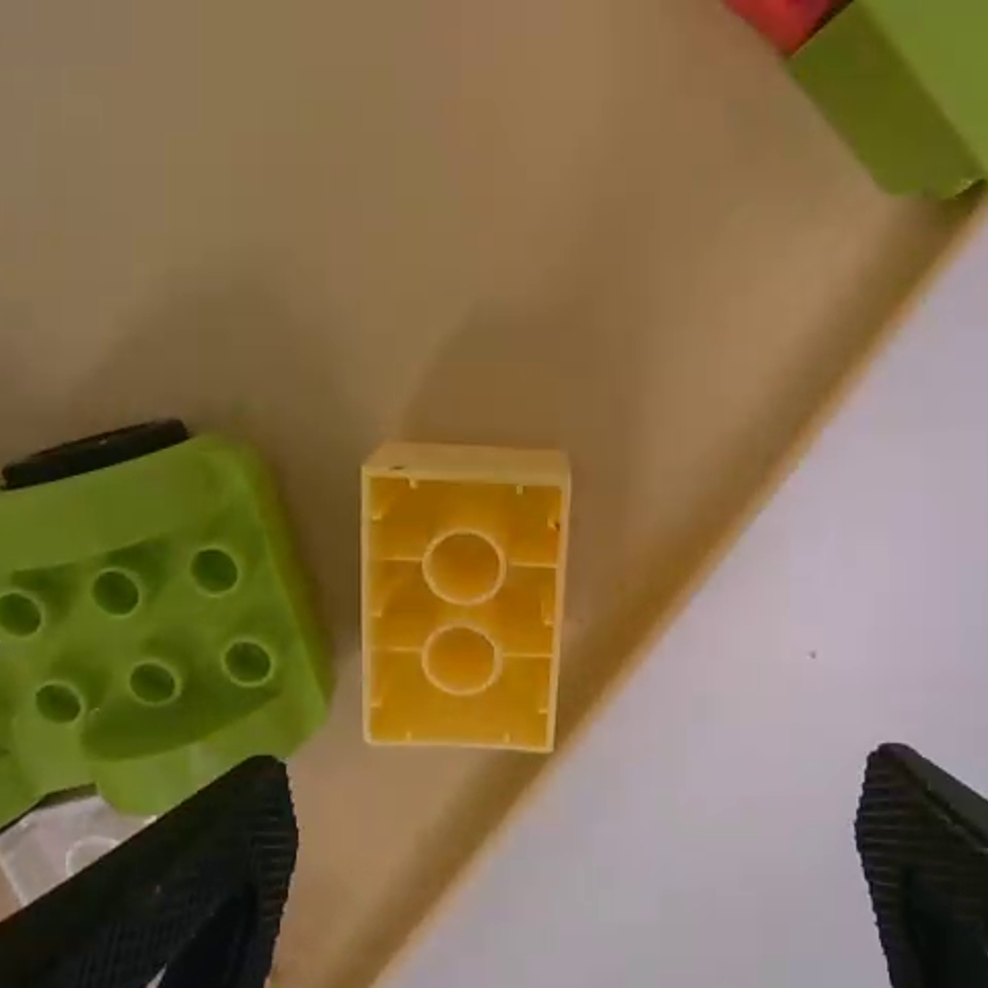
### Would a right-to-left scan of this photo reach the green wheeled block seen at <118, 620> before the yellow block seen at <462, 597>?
No.

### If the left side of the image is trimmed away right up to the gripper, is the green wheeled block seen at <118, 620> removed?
Yes.

